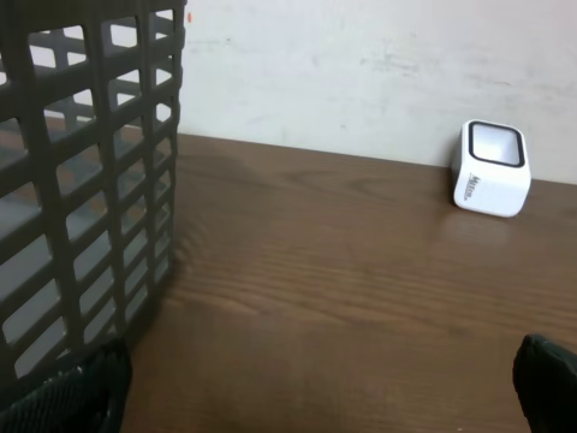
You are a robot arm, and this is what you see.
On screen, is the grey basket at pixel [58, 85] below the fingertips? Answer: no
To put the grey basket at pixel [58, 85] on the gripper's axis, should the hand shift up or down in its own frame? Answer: up
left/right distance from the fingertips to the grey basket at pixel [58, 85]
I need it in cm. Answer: 9.0cm to the left
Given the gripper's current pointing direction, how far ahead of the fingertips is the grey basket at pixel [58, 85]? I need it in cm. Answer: 6.8cm
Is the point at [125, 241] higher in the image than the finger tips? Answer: yes
